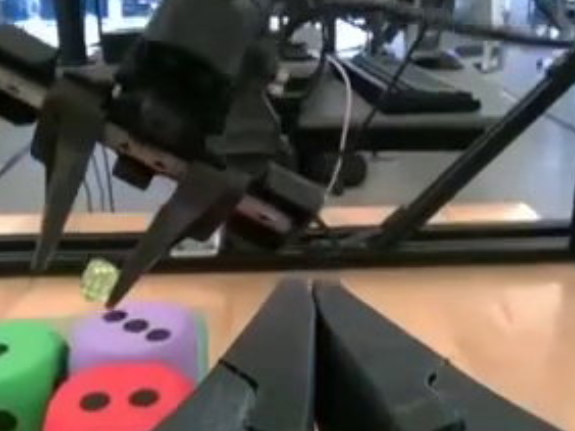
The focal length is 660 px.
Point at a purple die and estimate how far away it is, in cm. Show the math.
Location: (145, 331)
Endpoints: (70, 336), (198, 343)
Apparent size = √((198 − 70)² + (343 − 336)²) = 128 px
True size ≈ 8.4 cm
Distance = focal length × true size / apparent size = 660 × 8.4 / 128 = 43.3 cm
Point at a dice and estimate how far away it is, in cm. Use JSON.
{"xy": [117, 397], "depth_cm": 36.8}
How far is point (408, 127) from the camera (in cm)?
102.7
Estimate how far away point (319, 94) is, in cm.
115.9
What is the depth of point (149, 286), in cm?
66.8
